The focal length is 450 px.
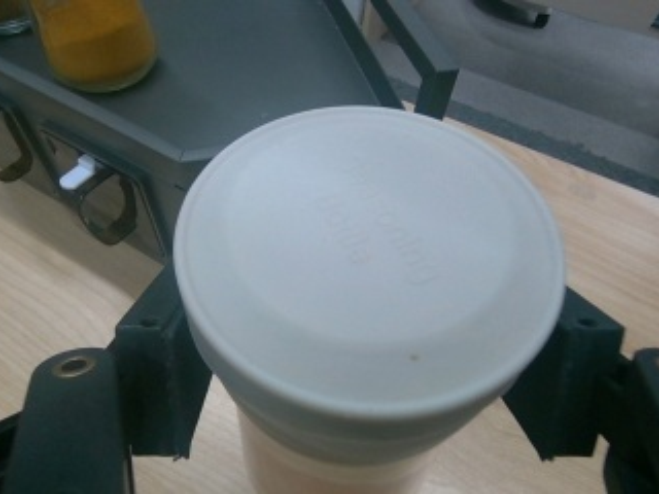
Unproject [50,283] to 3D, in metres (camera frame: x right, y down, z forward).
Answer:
(-0.188, 0.024, 0.292)

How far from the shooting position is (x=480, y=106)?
4.707ft

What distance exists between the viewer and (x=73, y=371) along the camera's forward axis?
0.211 ft

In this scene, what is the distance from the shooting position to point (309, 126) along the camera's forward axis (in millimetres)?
82

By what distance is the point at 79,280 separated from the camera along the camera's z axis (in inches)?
11.62

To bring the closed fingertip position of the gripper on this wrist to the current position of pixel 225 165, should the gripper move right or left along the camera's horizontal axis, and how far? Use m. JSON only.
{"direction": "left", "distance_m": 0.021}

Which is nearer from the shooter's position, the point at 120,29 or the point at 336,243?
the point at 336,243

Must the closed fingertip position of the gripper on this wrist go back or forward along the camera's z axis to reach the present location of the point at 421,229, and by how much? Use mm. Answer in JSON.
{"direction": "back", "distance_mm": 44}

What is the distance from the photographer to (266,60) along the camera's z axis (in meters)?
0.277

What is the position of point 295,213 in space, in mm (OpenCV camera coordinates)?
(-5, -5, 69)

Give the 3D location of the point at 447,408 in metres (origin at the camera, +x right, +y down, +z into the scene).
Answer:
(0.014, 0.019, 0.053)

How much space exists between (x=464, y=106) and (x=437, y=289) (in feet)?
4.909

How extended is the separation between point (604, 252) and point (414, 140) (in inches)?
13.21

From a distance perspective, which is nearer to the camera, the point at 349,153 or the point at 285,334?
the point at 285,334

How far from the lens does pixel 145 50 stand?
0.799ft

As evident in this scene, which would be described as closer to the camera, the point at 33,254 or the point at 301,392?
the point at 301,392

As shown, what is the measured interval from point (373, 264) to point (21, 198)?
0.368 m

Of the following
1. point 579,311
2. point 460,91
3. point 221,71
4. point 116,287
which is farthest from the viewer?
point 460,91

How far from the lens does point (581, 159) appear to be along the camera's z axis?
1.310m

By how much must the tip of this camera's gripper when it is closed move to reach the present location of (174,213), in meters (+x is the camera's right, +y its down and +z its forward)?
(-0.085, -0.025, 0.120)

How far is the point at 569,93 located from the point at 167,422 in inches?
68.21

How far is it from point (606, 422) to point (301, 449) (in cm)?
4.9

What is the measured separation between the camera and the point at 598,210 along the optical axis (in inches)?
14.92

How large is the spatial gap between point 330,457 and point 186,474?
202mm

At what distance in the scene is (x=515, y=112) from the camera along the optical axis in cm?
142.6

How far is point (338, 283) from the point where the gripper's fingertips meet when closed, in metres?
0.050

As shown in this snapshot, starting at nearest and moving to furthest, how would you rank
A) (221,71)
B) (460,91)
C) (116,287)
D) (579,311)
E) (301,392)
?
(301,392) → (579,311) → (221,71) → (116,287) → (460,91)
